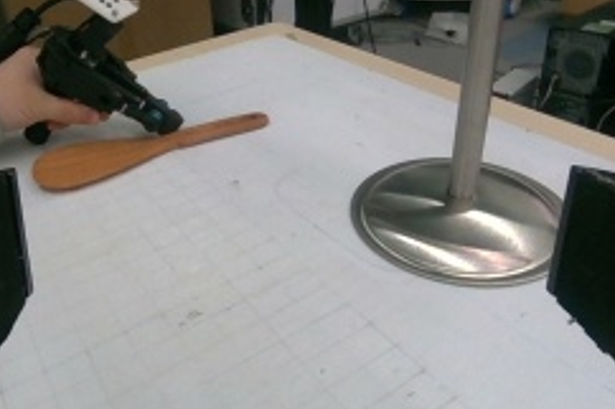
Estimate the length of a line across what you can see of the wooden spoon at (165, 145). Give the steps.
Real size ≈ 21.9 cm
Opposite edges: (34, 175), (267, 123)
Size in the image = √((267 - 34)² + (175 - 123)²) = 239 px
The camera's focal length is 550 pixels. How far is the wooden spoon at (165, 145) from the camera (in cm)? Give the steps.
Depth = focal length · real size / size in the image = 550 · 21.9 / 239 = 50.4 cm
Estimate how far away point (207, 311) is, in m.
0.333
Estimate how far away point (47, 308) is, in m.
0.348
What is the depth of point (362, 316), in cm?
31.7
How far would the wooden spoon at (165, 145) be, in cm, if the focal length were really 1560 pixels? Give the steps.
Depth = focal length · real size / size in the image = 1560 · 21.9 / 239 = 142.9 cm
